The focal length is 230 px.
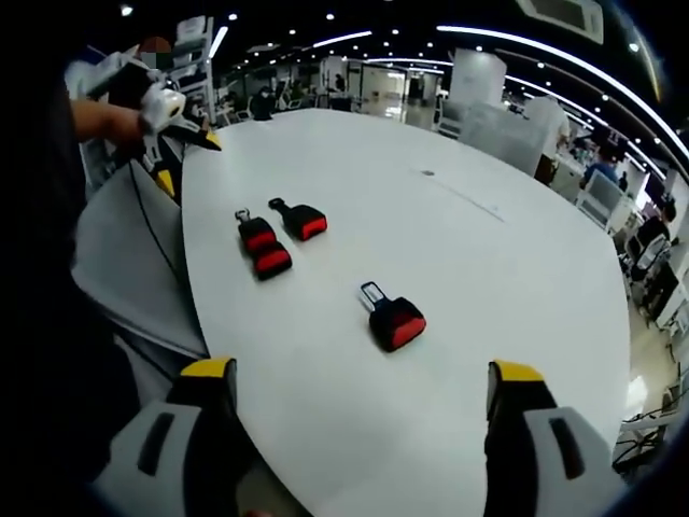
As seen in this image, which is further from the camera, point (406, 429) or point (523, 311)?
point (523, 311)

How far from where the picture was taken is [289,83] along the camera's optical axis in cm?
383.9

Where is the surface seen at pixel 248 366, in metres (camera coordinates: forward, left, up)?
(0.210, 0.111, -0.111)

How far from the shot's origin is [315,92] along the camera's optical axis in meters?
4.198

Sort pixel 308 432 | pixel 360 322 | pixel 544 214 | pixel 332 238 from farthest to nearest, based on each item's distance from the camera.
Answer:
1. pixel 544 214
2. pixel 332 238
3. pixel 360 322
4. pixel 308 432

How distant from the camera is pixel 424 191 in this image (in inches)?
19.52

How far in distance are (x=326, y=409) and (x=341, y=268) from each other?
7.31 inches

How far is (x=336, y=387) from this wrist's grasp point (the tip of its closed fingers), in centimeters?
10.0

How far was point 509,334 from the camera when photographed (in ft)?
0.784

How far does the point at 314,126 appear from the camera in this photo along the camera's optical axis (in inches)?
40.06

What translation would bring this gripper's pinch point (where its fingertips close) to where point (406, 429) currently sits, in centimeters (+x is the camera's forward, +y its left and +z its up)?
(4.6, -4.8, -9.6)

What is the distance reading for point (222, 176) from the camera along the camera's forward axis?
565mm

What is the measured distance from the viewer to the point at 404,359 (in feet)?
0.738

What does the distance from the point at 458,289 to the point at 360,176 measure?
376 mm

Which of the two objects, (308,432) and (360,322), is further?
(360,322)

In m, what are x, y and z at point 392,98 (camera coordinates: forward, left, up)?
(4.484, -1.006, 4.075)

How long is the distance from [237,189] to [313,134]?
21.89 inches

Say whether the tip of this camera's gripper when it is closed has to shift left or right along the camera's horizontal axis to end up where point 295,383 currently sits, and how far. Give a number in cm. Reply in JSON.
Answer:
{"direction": "left", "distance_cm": 6.1}

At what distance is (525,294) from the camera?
0.285 metres

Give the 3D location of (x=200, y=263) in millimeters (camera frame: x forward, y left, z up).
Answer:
(314, 246, 1)

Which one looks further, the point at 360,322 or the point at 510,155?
the point at 510,155

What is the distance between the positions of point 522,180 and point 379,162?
597mm

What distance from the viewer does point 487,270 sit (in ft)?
1.047

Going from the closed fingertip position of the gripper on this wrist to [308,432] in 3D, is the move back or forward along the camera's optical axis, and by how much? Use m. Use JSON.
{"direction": "forward", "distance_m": 0.042}

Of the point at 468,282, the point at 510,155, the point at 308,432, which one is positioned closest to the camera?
the point at 308,432

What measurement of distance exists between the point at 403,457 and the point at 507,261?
349mm

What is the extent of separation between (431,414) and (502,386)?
149 mm
